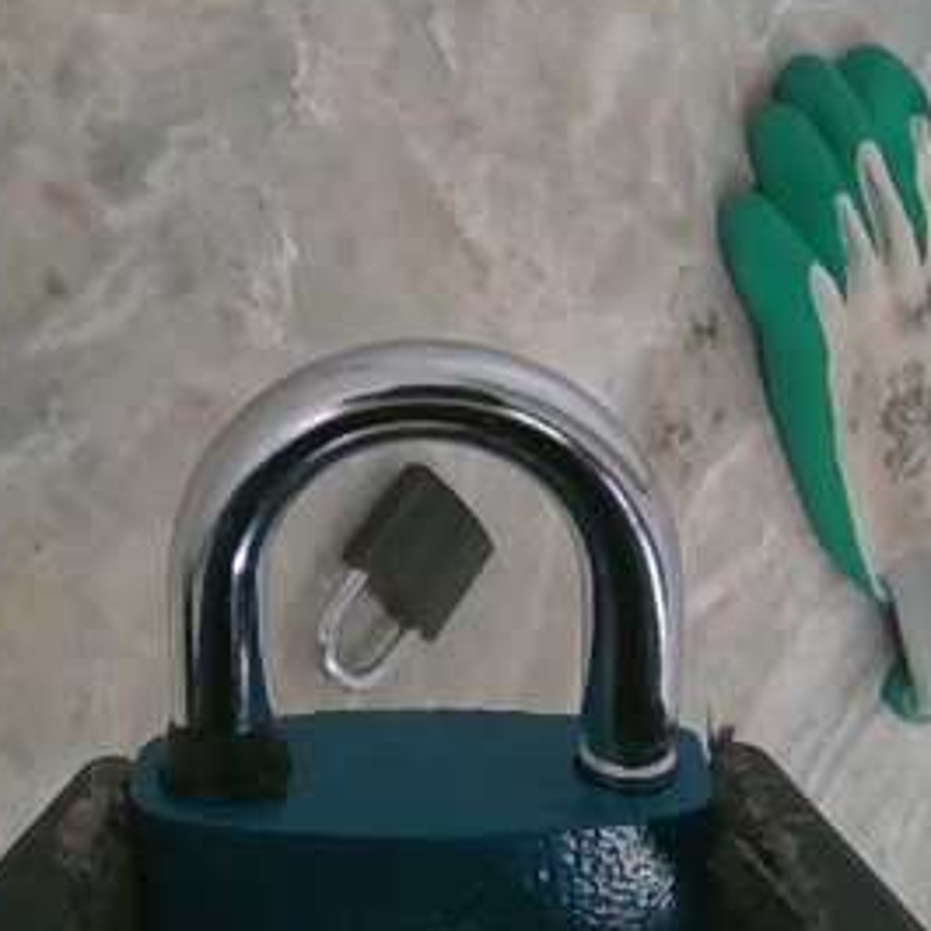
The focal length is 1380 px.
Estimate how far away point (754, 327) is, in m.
0.404
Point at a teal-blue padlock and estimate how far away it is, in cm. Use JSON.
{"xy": [425, 918], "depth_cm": 8.3}
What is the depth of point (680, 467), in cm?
38.8
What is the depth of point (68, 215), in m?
0.269
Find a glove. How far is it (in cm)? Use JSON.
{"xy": [869, 264], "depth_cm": 39.9}
